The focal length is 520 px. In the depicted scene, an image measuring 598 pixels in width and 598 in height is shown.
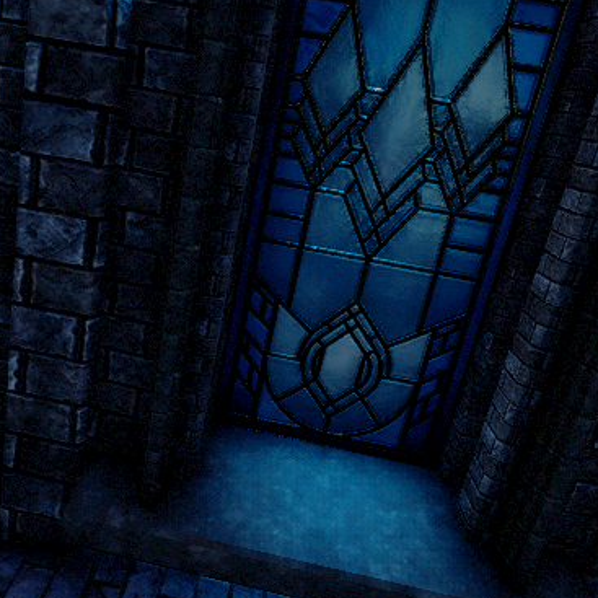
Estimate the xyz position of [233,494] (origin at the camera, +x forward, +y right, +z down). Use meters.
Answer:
(2.71, -0.35, 0.98)

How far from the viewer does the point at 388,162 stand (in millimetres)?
2659

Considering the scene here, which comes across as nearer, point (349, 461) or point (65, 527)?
point (65, 527)

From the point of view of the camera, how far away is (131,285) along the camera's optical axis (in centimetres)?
242

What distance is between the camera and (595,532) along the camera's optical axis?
113 inches

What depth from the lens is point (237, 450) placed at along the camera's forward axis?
2.99 meters

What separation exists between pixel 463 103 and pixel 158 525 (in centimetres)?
246

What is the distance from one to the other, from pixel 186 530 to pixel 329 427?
3.39 feet

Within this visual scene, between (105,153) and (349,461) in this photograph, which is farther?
(349,461)

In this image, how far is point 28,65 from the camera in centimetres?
201

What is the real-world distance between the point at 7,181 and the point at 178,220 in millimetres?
913

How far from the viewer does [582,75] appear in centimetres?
245

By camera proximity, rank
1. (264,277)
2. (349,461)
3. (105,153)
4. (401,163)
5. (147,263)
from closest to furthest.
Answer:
(105,153) < (147,263) < (401,163) < (264,277) < (349,461)

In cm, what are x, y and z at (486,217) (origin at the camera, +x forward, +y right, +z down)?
(277, 92, -42)

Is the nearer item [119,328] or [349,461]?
[119,328]

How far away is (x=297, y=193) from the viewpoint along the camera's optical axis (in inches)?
106

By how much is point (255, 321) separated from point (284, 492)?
2.94 feet

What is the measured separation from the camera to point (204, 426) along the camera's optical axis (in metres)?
3.02

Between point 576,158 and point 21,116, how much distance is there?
8.02 ft

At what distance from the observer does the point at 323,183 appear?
2682 millimetres

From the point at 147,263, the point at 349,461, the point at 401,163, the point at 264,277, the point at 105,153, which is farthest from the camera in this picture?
the point at 349,461

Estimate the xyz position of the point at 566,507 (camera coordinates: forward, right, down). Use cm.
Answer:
(285, 126, 99)

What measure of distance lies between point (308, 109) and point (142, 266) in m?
1.13
